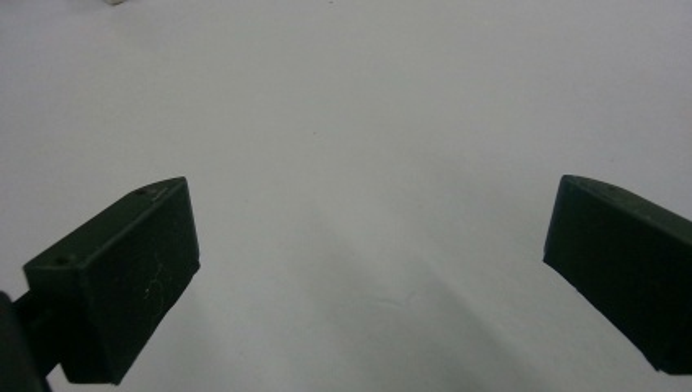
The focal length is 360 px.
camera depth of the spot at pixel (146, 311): 6.9 centimetres
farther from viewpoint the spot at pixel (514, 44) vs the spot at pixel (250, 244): The spot at pixel (514, 44)
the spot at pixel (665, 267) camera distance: 6.3 centimetres
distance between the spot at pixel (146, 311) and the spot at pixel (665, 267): 9.7 centimetres
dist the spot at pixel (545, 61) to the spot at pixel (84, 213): 26.8 centimetres
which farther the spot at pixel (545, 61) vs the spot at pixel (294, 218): The spot at pixel (545, 61)
